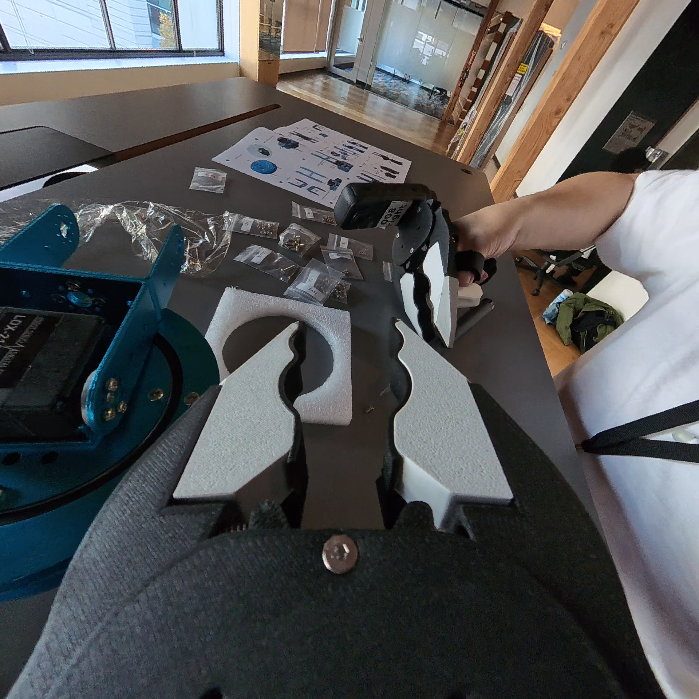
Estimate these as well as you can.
> How far is the spot at [252, 529] from the spot at [121, 230] in inches? Just the number.
13.7
> Compute the depth of the spot at [121, 230] in camera coordinates. In inches, please. Just the number.
11.4
> Which has more distance from the camera: the spot at [298, 520] or the spot at [252, 529]?
spot at [298, 520]
> Between the spot at [550, 247] and the spot at [129, 527], how far is it in inches? Just the number.
18.3
> What's the range from the camera to the spot at [550, 247] in inches? Just the number.
14.7
> Depth of the spot at [432, 209] from the viewer in inches? Just the number.
11.7
